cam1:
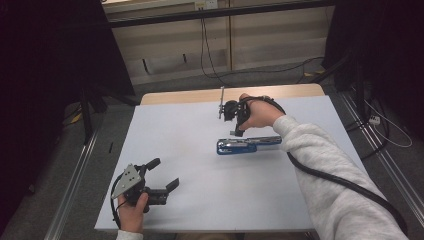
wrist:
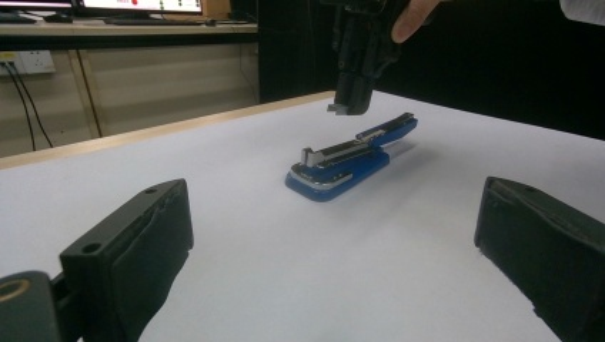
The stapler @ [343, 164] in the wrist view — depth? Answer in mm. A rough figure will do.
325 mm
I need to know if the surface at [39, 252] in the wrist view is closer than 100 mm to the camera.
no
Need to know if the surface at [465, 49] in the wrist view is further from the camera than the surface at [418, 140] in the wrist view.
yes
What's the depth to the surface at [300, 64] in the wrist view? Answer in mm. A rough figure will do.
1327 mm
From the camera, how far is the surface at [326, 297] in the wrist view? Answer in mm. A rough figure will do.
199 mm
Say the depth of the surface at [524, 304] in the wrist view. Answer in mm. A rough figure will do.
201 mm
